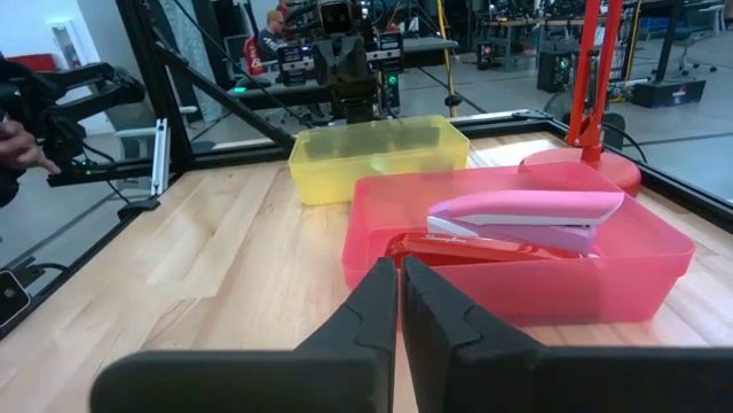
How far is the spot at pixel column 481, row 293 from me, looking through this camera? -> 0.28 m
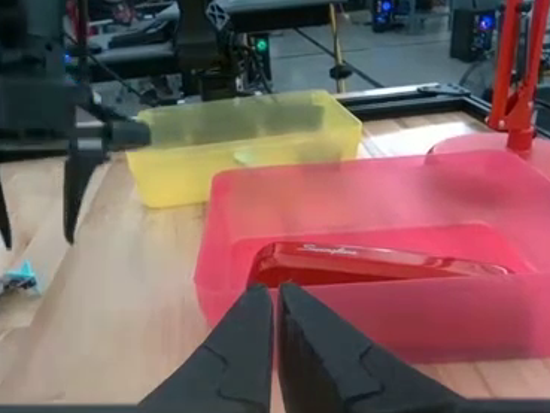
How far is the spot at pixel column 409, row 103 from me, looking through this camera? -> 0.77 m
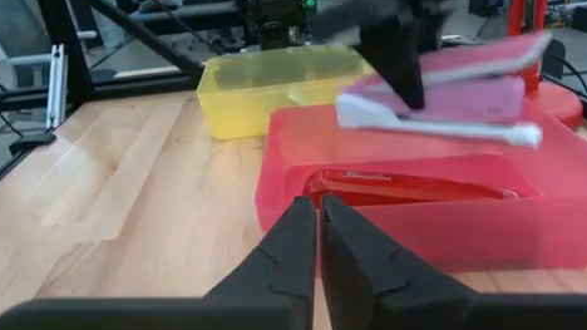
How far is the spot at pixel column 578, row 198 from me, looking through this camera? -> 0.26 m
